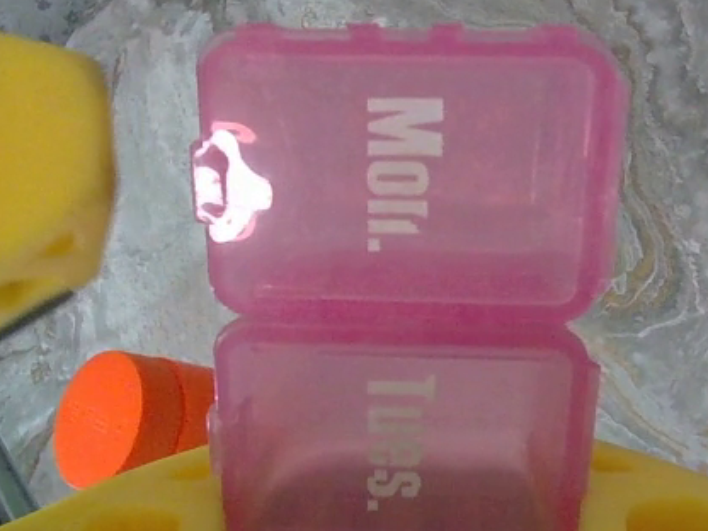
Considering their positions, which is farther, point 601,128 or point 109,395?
point 109,395

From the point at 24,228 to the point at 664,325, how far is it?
0.777 feet

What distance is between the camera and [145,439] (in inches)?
9.55

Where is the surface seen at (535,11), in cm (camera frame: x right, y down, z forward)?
(9.2, -12.9, 32.4)

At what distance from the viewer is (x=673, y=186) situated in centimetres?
26.1

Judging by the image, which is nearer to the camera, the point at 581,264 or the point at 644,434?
the point at 581,264

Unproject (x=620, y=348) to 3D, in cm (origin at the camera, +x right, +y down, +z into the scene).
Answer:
(10.4, 3.2, 25.7)

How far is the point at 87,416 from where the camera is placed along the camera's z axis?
0.256 metres

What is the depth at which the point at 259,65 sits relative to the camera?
61 millimetres

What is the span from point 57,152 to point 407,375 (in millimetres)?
42

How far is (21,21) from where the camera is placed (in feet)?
2.111

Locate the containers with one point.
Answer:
(404, 320)

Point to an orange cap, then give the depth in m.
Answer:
(123, 414), 0.246 m

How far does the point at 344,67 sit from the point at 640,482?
5.7 centimetres

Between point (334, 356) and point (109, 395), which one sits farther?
point (109, 395)

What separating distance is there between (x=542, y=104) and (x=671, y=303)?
0.219 meters

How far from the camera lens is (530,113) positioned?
0.198ft

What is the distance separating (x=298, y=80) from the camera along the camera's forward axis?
61 mm

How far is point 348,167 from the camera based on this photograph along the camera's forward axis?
0.208 feet
